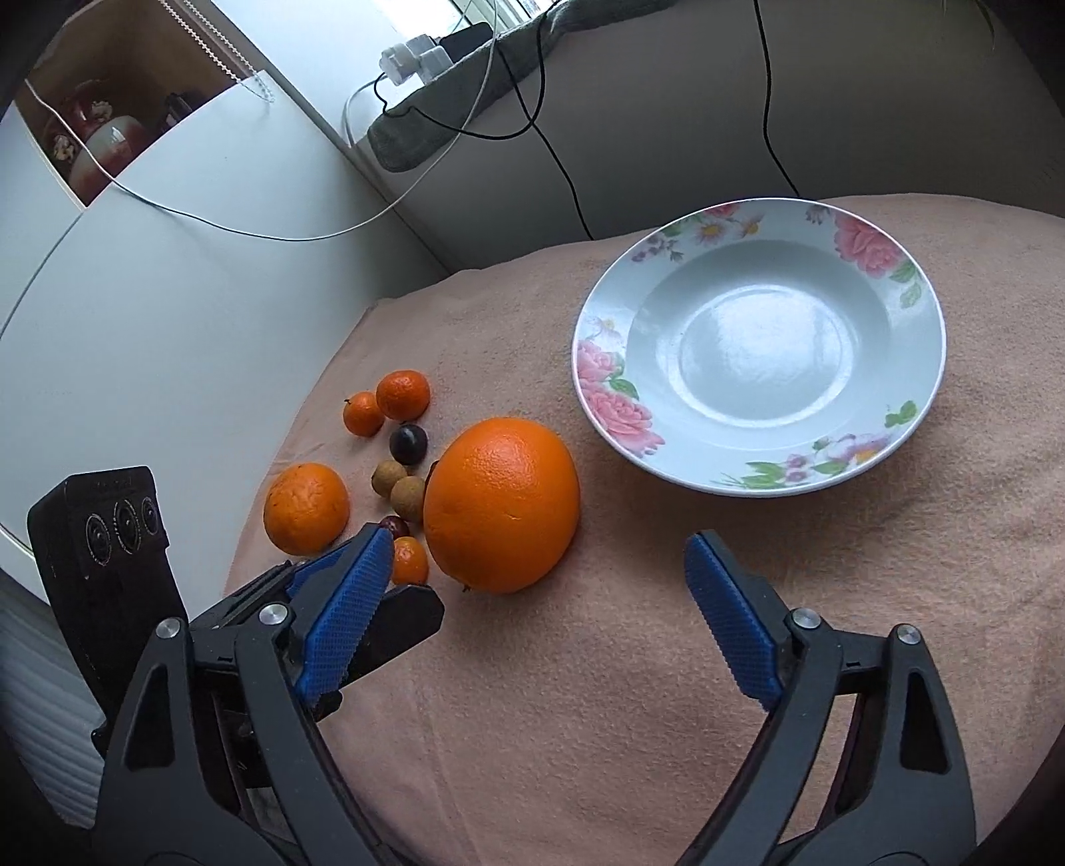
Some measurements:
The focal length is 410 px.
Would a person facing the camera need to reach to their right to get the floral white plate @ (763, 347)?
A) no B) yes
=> A
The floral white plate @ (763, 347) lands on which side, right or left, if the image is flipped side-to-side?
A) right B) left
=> B
